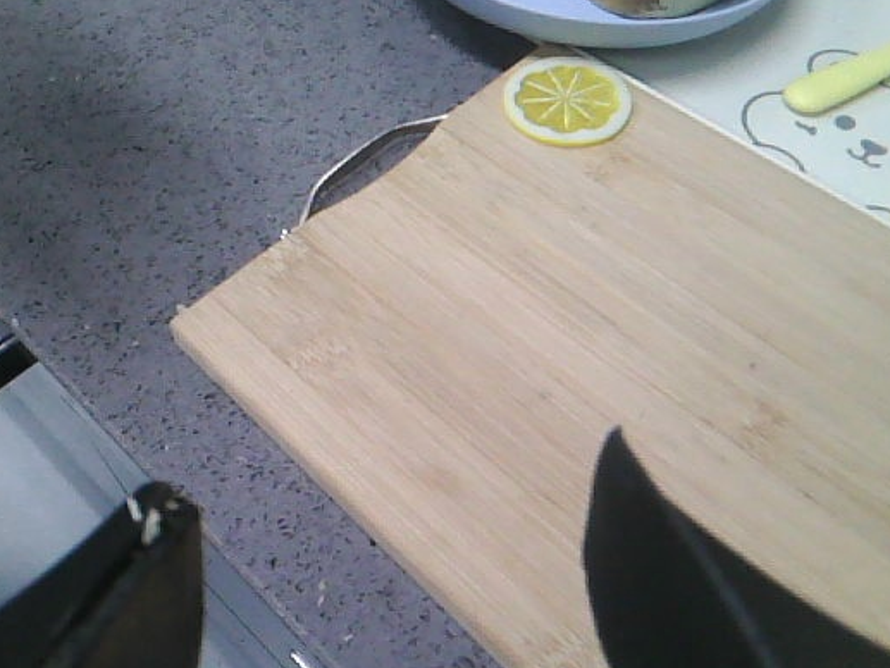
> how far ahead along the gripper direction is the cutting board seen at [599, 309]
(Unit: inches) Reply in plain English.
In the gripper's forward direction, the gap from the tips to the cutting board seen at [599, 309] measures 8.3 in.
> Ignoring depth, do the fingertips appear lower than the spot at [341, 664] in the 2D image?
No.
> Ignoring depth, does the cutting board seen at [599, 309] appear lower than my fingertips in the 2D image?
No.
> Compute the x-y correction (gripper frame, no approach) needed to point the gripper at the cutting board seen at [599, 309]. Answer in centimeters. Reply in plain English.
To line the gripper up with the cutting board seen at [599, 309] in its own frame, it should move 8.5 cm to the right and 4.6 cm down.
